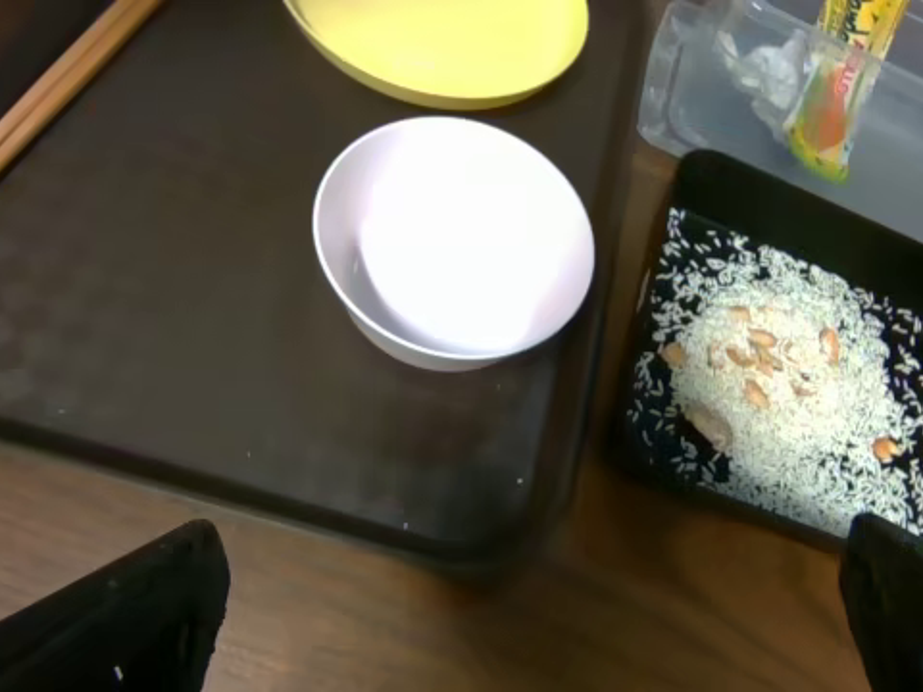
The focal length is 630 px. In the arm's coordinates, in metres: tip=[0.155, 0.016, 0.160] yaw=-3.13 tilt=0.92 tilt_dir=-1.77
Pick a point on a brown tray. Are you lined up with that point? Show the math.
Brown tray: at (135, 337)
Where the gripper would land if it went straight down: (407, 619)
Gap right in the image ≈ -0.123 m
Gap up in the image ≈ 0.105 m
Image right, in the arm's axes = (cos(yaw), sin(yaw)) = (cos(-3.13), sin(-3.13)) = (-1.000, -0.012)
Image up, in the arm's axes = (-sin(yaw), cos(yaw)) = (0.012, -1.000)
Move = gap right · image right + gap up · image up = -0.123 · (-1.000, -0.012) + 0.105 · (0.012, -1.000) = (0.124, -0.104) m
New position = tip + move = (0.155, 0.016) + (0.124, -0.104) = (0.279, -0.088) m
Length of the move = √(0.124² + (-0.104)²) = 0.162 m
Lined up (within 0.02 m)? 0.162 ≥ 0.02, so no
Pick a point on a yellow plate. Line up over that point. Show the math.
Yellow plate: at (452, 54)
Where the gripper would land if it went straight down: (407, 619)
Gap right in the image ≈ -0.001 m
Gap up in the image ≈ 0.303 m
Image right, in the arm's axes = (cos(yaw), sin(yaw)) = (cos(-3.13), sin(-3.13)) = (-1.000, -0.012)
Image up, in the arm's axes = (-sin(yaw), cos(yaw)) = (0.012, -1.000)
Move = gap right · image right + gap up · image up = -0.001 · (-1.000, -0.012) + 0.303 · (0.012, -1.000) = (0.005, -0.303) m
New position = tip + move = (0.155, 0.016) + (0.005, -0.303) = (0.160, -0.287) m
Length of the move = √(0.005² + (-0.303)²) = 0.303 m
Already lined up (within 0.02 m)? 0.303 ≥ 0.02, so no
